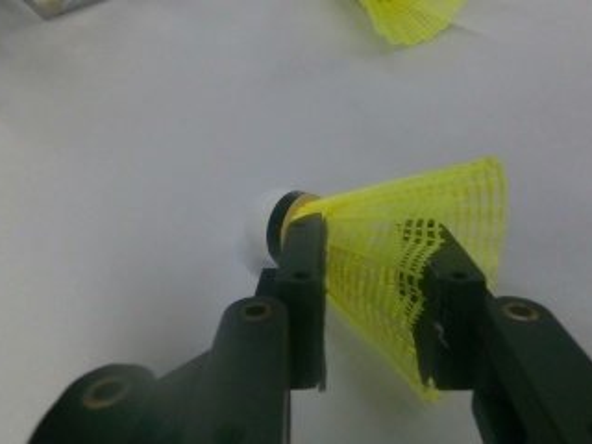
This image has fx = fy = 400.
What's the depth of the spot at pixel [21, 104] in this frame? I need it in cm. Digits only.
22.7
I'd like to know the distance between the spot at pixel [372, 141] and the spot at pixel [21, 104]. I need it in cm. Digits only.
19.1
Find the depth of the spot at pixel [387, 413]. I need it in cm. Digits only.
11.6
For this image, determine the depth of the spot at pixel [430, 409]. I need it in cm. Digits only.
11.5
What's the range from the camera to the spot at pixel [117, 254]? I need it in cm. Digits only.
16.2
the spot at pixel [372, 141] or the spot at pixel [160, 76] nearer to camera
spot at pixel [372, 141]
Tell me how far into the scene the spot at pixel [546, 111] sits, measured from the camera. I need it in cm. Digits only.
17.6
